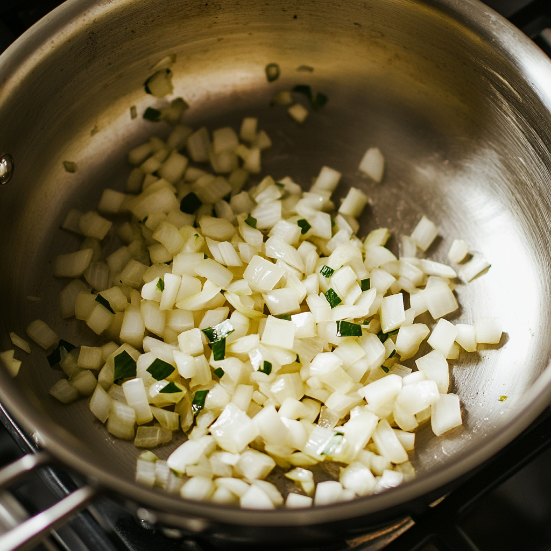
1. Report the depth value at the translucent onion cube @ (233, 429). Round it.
The depth is 24 centimetres.
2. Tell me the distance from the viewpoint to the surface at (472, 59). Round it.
About 28 centimetres.
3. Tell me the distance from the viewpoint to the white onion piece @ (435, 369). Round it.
Maybe 26 centimetres.
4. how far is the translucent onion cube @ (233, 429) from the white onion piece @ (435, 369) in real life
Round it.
~8 centimetres
